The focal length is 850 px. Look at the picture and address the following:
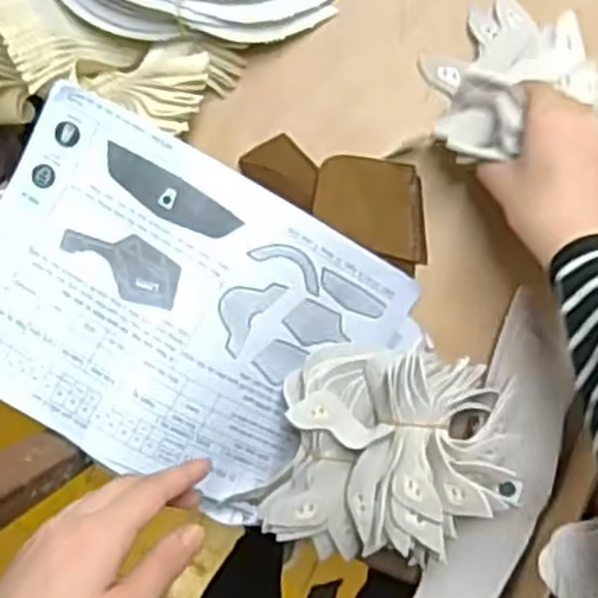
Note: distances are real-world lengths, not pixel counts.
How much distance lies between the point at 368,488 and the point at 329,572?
31.75 inches

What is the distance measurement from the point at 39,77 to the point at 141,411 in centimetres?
23.1

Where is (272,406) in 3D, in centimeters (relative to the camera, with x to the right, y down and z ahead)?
(-1.9, 7.6, 60.9)

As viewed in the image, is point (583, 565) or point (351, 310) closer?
point (583, 565)

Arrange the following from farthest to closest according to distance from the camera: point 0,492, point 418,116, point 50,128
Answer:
point 418,116
point 50,128
point 0,492

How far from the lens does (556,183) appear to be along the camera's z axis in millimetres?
511

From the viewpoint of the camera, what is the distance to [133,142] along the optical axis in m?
0.572

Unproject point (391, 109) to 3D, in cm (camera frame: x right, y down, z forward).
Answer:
(6.9, -14.3, 64.2)

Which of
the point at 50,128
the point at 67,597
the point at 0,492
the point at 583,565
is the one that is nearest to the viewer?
the point at 67,597

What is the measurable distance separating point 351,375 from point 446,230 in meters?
0.139

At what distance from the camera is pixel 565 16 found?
62.8 cm

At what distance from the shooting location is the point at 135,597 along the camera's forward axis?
375mm

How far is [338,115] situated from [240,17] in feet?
0.339

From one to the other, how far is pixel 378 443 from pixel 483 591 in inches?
4.78

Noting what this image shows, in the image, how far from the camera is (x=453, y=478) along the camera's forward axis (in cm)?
53.5

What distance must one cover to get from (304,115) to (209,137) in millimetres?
74

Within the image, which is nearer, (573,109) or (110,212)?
(573,109)

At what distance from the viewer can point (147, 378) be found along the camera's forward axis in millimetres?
579

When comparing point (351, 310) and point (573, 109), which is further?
point (351, 310)

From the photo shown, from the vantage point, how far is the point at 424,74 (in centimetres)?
63.7

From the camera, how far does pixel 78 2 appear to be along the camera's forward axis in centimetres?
58.7

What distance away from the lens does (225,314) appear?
22.81 inches

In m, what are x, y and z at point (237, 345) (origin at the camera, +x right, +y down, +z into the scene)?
(-0.042, 0.031, 0.585)
